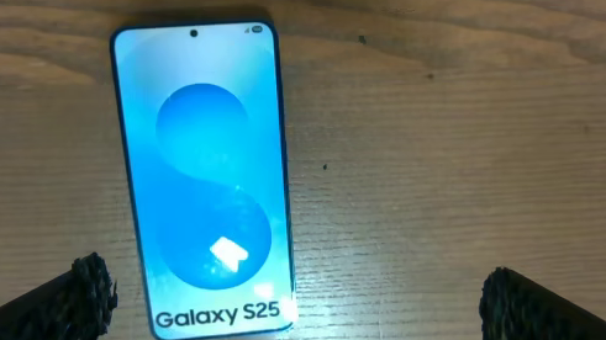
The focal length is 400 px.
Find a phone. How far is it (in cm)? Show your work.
Pixel: (196, 70)
Edges: (192, 25), (220, 336)
Span in the image = √((220 - 192)² + (336 - 25)²) = 312 px
True span ≈ 15.7 cm
Depth = focal length · true span / span in the image = 400 · 15.7 / 312 = 20.1 cm
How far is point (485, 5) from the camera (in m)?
0.20
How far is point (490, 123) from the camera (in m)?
0.21
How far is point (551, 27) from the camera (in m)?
0.21
